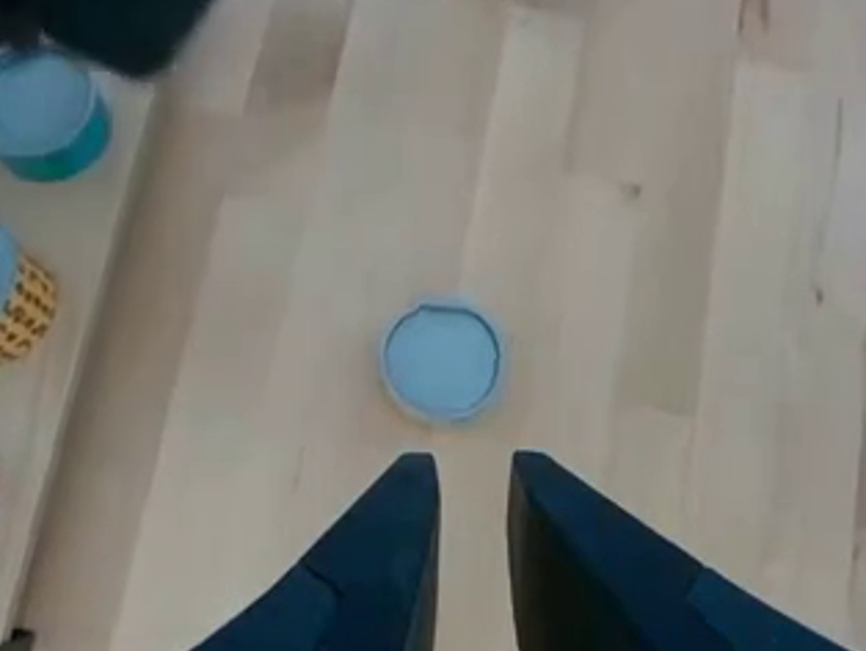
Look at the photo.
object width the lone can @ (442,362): 0.064 metres
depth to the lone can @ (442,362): 0.468 metres
